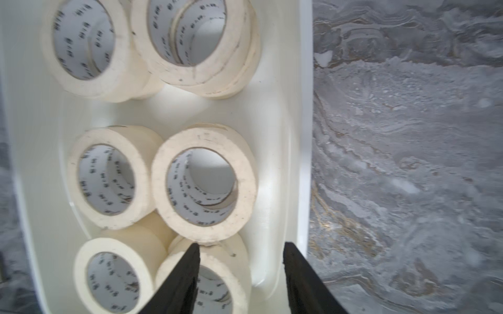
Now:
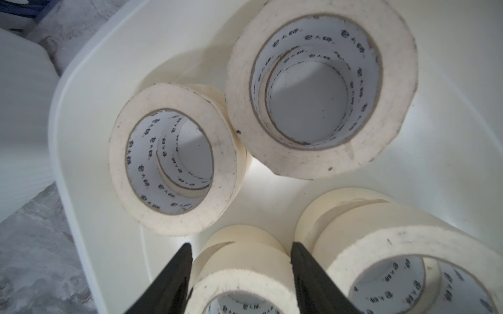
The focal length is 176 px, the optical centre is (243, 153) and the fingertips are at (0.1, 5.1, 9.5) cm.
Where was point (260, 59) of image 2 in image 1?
out of view
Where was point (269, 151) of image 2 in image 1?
[149, 55]
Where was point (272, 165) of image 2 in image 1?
[149, 65]
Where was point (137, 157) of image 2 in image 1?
[67, 30]
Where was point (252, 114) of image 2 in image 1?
[145, 24]
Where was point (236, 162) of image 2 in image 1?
[127, 55]
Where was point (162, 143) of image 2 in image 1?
[98, 35]
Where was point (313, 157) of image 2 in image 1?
[173, 68]
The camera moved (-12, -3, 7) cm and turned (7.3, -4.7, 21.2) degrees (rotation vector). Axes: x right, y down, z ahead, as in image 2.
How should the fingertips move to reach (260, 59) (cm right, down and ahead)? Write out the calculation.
Same point in image 1: out of view, so can't triangulate
Depth by eye ≈ 12.6 cm
Right of the camera ≈ 1.2 cm
Down from the camera ≈ -6.3 cm
From the fingertips = (right, down, depth) - fingertips = (1.2, -6.3, 12.6) - (0.1, 5.1, 9.5) = (1.1, -11.4, 3.1) cm
Is that point where the fingertips would close? no
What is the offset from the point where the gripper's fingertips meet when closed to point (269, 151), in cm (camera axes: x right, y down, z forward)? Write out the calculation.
Same point in image 1: (149, 55)
Lens distortion: small
With the camera's turn undone = (149, 55) rotated by (-7.3, 4.7, -21.2) degrees = (148, 119)
Parallax in x = 148 - 269 = -121 px
Pixels from centre = 148 - 243 = -95 px
Depth = (focal length × move right - pixels from centre × move ahead) / parallax = (176 × (-12) - (-95) × 7) / (-121) = (-2112 - (-665)) / (-121) = -1447 / (-121) = 12.0 cm
Right of the camera = (x - centre x) × depth / focal length = (269 - 243) × 12.0 / 176 = 1.8 cm
Down from the camera = (y - centre y) × depth / focal length = (151 - 153) × 12.0 / 176 = -0.1 cm
From the fingertips = (right, down, depth) - fingertips = (1.8, -0.1, 12.0) - (0.1, 5.1, 9.5) = (1.7, -5.2, 2.5) cm
Is that point where the fingertips would close? no
